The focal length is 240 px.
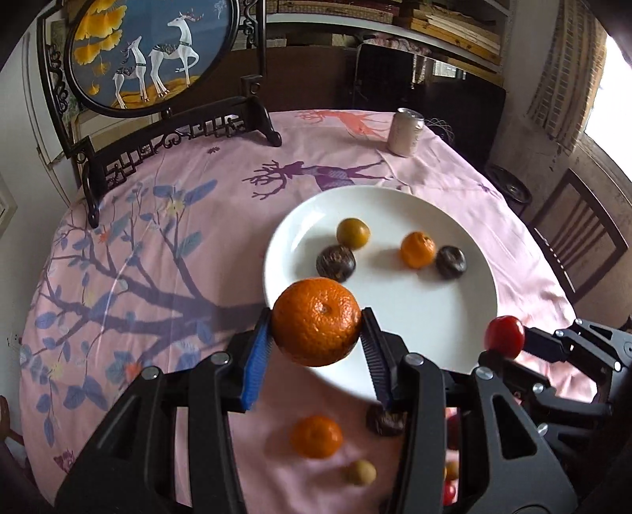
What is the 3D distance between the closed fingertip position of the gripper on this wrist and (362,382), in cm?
9.1

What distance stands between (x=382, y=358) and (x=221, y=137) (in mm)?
508

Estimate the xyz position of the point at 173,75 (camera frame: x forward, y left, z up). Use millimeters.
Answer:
(273, 238, 293)

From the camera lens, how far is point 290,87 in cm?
91.1

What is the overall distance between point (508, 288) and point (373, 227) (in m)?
0.21

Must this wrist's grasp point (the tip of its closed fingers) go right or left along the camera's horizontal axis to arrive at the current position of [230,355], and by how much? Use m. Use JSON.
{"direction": "left", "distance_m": 0.031}

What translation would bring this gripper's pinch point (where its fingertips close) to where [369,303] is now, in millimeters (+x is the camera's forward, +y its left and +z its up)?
(104, -54, -17)

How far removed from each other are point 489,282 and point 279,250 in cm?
23.9

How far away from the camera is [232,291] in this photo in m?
0.23

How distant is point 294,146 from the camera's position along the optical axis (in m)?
0.43

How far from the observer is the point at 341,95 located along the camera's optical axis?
965 millimetres

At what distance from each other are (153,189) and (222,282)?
0.775 ft

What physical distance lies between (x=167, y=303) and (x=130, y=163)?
0.30 metres

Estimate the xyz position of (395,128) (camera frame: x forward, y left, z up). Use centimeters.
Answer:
(40.8, -15.4, 23.5)

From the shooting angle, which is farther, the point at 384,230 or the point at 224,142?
the point at 224,142

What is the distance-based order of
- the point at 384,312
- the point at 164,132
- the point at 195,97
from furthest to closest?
the point at 195,97, the point at 164,132, the point at 384,312

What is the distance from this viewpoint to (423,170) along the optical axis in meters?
0.40

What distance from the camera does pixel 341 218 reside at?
0.29m

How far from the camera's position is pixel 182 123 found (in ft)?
1.13

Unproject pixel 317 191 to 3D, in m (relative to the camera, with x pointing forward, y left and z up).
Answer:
(0.337, -0.002, 0.084)

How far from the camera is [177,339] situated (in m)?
0.20

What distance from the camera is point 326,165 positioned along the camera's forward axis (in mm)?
389

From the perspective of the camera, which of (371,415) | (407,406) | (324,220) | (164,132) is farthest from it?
(164,132)

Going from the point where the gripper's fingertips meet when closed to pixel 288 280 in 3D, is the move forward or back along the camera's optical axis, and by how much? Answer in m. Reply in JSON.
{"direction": "forward", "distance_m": 0.102}

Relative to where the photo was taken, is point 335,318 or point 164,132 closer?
point 335,318

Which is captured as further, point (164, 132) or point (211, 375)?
point (164, 132)

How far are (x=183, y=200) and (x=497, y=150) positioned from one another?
169.0 cm
